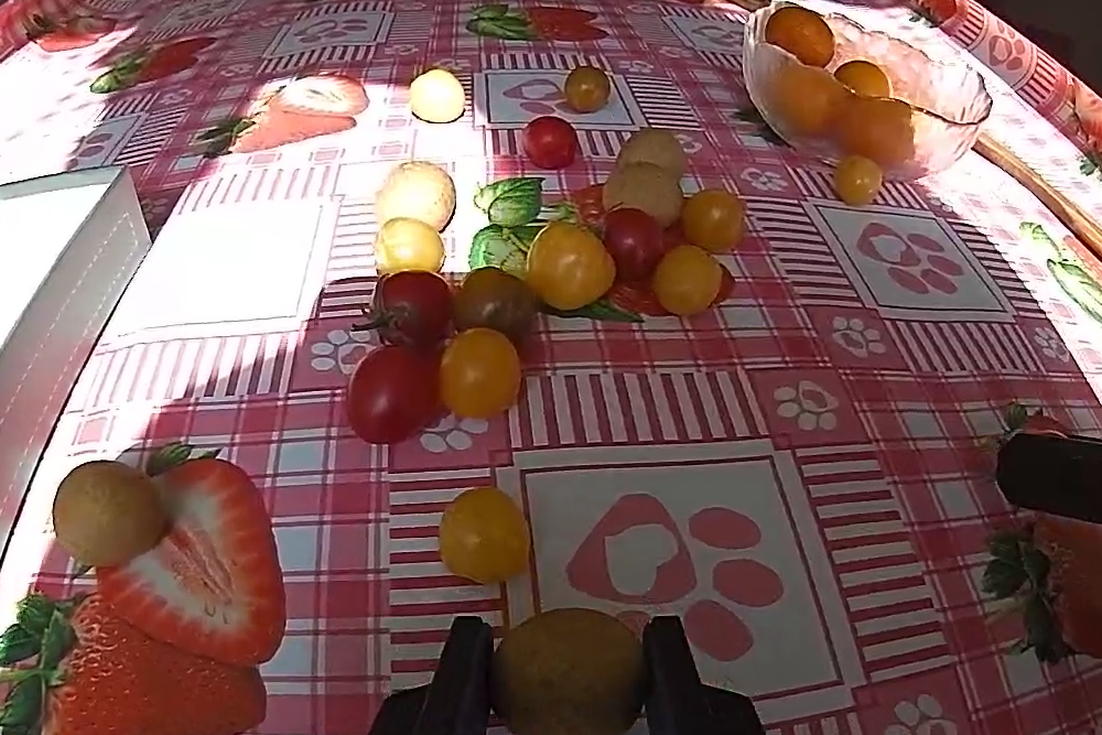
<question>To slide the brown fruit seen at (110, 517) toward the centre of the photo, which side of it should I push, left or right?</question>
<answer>left</answer>
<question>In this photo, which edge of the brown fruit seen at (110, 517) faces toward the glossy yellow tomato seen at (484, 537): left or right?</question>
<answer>right</answer>
